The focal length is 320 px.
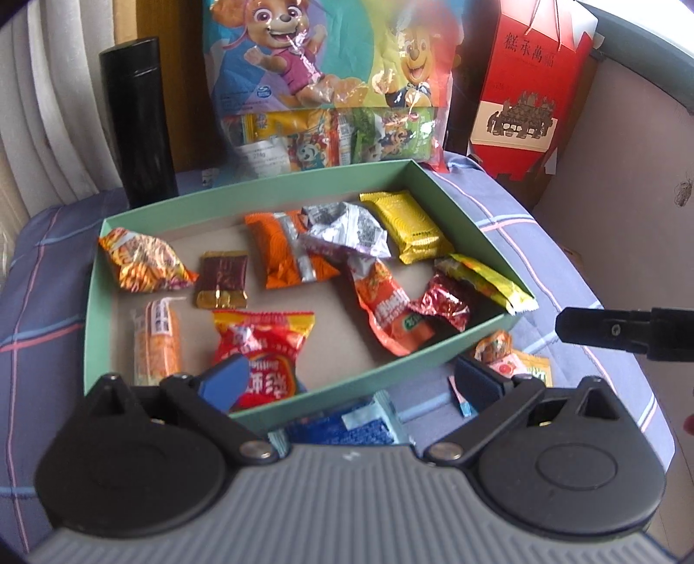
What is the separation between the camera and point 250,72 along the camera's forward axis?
0.296 m

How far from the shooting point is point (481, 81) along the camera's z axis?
2.060 feet

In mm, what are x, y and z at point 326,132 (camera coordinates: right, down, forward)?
(-29, -183, 374)

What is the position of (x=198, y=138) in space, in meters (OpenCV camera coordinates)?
(-0.221, -0.205, 0.404)

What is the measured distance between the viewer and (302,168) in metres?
0.390

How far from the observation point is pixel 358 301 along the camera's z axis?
30.3cm

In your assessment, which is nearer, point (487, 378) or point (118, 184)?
point (487, 378)

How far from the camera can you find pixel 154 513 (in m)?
0.036

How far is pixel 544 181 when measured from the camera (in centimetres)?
113.4

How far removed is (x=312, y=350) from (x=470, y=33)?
0.745 meters

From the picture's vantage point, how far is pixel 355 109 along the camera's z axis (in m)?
0.363

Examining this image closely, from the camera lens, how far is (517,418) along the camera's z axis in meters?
0.071

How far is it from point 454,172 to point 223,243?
0.390 metres

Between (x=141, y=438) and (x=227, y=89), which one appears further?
(x=227, y=89)

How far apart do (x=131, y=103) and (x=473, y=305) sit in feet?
1.271

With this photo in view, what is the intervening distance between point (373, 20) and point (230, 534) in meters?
0.446

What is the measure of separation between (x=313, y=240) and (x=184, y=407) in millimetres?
223

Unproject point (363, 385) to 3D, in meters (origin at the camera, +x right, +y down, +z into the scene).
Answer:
(0.009, 0.074, 0.215)

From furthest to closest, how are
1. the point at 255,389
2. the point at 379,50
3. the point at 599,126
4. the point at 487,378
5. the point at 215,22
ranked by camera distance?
the point at 599,126 > the point at 379,50 > the point at 215,22 > the point at 255,389 > the point at 487,378

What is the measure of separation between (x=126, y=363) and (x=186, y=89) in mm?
353

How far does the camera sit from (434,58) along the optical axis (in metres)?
0.378

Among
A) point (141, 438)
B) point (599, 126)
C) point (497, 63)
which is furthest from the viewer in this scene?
point (599, 126)

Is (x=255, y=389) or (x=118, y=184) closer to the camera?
(x=255, y=389)
